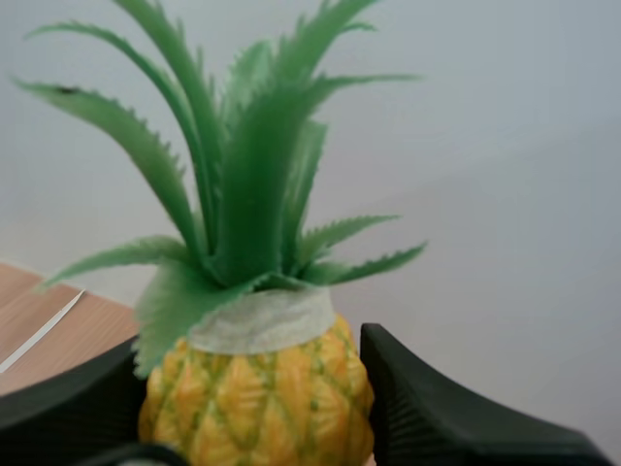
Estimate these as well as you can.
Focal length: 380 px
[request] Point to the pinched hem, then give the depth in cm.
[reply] No pinched hem in view
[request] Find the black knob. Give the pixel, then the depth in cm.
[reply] Not visible
